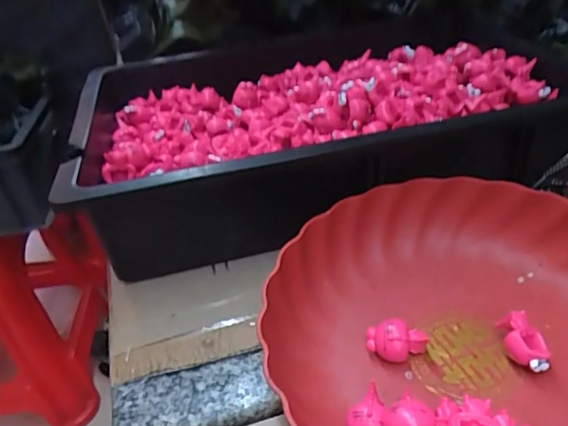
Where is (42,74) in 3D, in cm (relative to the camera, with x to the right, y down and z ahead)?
(-46.0, -26.5, 102.2)

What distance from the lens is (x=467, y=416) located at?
0.875 feet

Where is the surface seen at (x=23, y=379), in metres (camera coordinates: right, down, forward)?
(-0.509, 0.327, 1.053)

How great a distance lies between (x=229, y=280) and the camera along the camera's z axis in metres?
0.407

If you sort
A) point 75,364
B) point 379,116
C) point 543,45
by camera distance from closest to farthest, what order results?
1. point 379,116
2. point 543,45
3. point 75,364

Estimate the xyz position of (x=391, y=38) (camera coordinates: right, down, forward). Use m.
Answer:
(0.141, -0.228, 0.674)

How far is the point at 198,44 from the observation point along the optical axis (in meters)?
0.585

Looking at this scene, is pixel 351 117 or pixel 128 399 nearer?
pixel 128 399

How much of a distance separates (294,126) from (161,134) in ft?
0.441

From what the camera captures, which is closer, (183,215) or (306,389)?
(306,389)

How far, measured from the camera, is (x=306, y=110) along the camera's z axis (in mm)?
528

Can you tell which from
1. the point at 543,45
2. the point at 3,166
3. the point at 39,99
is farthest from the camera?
the point at 39,99

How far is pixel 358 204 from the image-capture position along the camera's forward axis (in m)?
0.386

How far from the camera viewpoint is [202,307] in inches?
15.12

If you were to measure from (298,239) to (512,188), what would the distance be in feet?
0.538

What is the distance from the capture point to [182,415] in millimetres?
318

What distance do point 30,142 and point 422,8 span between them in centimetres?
75.0

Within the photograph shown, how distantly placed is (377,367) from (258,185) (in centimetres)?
14.9

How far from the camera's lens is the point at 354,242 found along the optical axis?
38.2 centimetres

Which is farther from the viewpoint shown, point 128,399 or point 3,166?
point 3,166

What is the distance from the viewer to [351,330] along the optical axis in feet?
1.173

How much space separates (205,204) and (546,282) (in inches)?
9.87

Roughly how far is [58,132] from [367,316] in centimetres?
83.8
